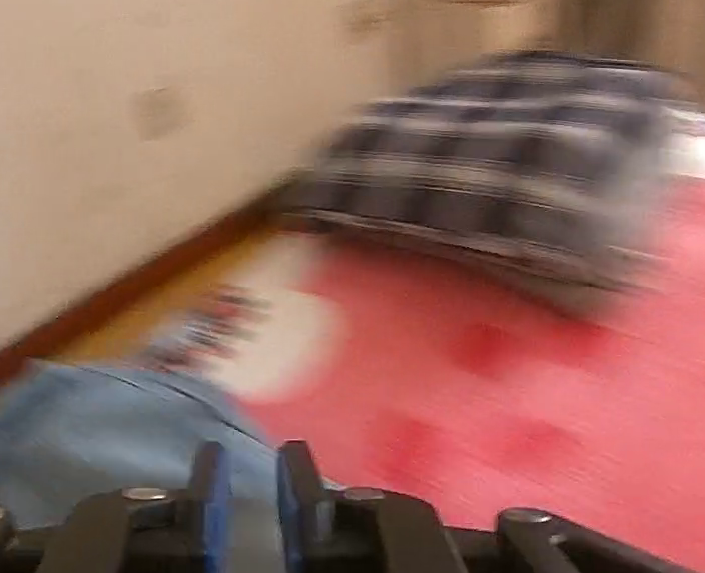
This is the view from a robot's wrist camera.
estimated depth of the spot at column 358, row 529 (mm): 98
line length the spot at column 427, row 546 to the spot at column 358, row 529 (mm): 16
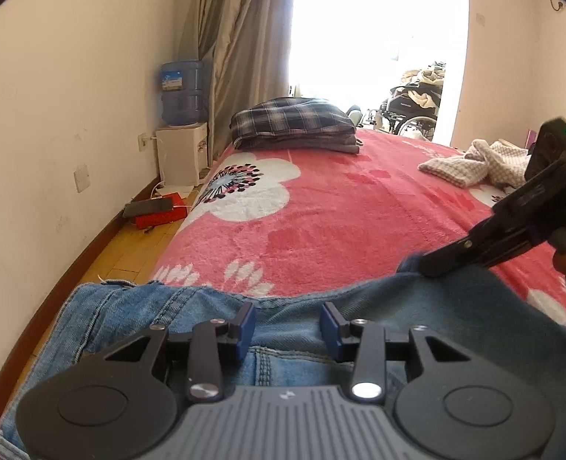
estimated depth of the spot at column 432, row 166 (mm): 519
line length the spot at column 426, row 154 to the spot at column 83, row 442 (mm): 787
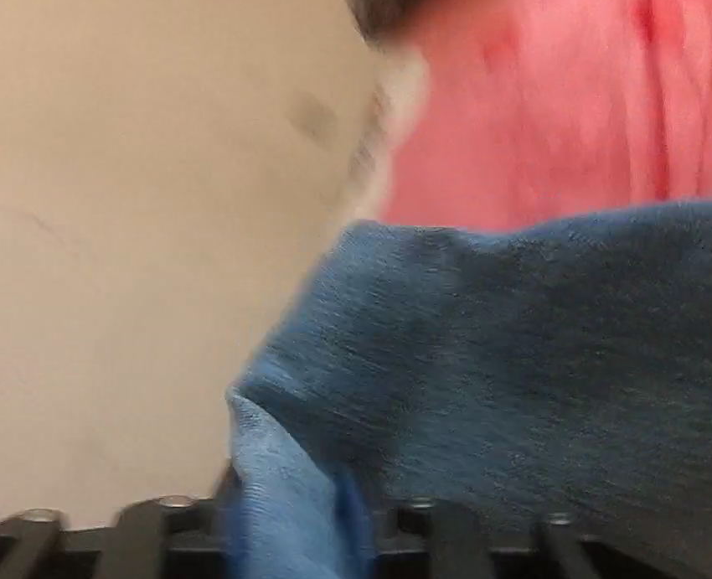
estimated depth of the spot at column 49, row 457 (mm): 936
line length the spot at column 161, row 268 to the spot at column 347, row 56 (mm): 667
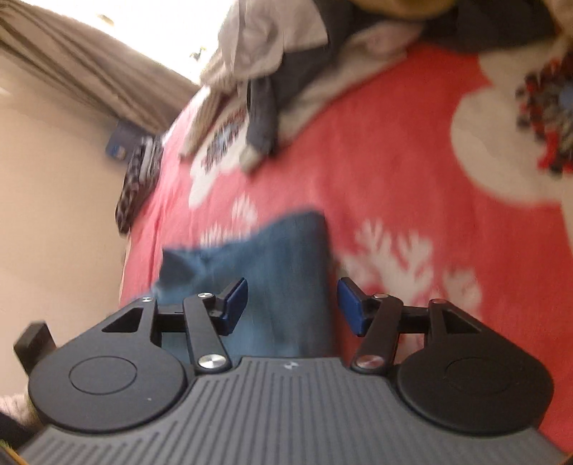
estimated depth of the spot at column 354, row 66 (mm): 223
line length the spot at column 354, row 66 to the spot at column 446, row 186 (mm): 168
